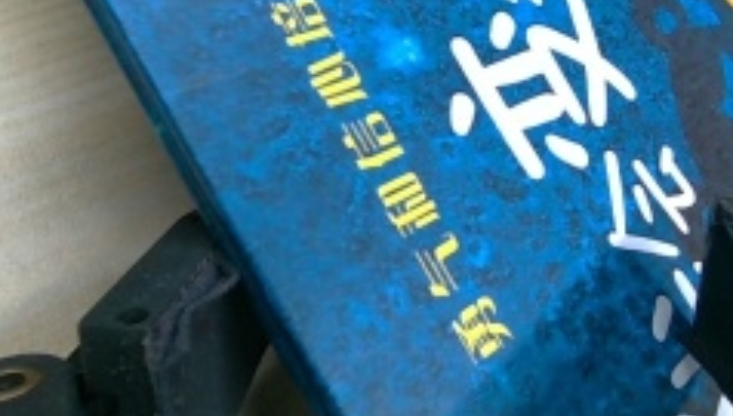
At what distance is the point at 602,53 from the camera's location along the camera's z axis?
5.23 inches

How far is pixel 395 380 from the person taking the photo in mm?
82

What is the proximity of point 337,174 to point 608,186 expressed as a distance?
5.2 centimetres

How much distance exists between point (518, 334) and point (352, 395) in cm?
2.6

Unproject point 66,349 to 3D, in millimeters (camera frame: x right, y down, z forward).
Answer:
(-47, 22, 109)

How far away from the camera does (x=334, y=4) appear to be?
0.098 meters

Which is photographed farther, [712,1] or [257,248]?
[712,1]

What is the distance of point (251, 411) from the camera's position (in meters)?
0.109

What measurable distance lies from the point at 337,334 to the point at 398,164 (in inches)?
1.00

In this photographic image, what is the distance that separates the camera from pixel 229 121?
0.085m

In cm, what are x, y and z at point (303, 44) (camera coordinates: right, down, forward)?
(-0.8, -2.2, 9.3)

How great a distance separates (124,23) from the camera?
0.085 meters

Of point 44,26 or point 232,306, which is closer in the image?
point 232,306

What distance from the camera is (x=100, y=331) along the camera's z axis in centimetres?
6.8

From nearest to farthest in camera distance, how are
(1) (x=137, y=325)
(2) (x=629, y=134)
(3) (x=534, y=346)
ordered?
1. (1) (x=137, y=325)
2. (3) (x=534, y=346)
3. (2) (x=629, y=134)

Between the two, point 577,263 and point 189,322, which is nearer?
point 189,322

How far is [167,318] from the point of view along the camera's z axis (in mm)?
71

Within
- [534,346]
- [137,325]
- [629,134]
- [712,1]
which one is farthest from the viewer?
[712,1]

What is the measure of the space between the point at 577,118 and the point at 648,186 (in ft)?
0.062

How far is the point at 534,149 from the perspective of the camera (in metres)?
0.107

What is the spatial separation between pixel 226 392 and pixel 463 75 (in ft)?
0.192

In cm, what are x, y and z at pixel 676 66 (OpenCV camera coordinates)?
(7.1, -3.3, 14.7)
